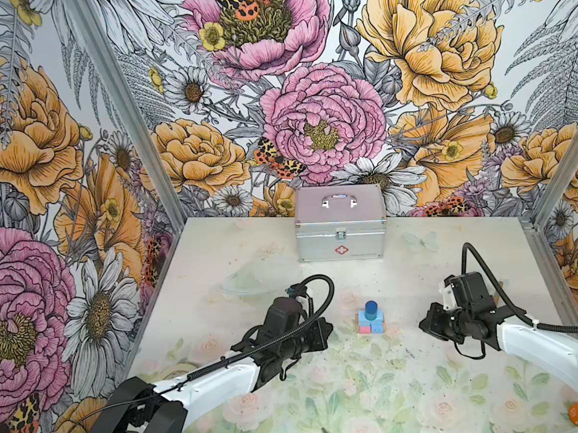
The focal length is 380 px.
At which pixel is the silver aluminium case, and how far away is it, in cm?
(332, 225), 103.2 cm
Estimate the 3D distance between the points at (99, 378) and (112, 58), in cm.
72.7
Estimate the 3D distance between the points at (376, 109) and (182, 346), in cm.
78.2
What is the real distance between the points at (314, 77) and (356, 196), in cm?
31.7
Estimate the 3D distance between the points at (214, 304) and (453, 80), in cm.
85.0
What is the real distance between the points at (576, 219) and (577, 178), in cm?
11.9
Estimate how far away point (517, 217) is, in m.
1.268
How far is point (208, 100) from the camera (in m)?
0.953
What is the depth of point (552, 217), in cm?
121.6
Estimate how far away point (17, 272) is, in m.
0.642
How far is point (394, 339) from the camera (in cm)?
96.1
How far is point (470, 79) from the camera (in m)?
0.928
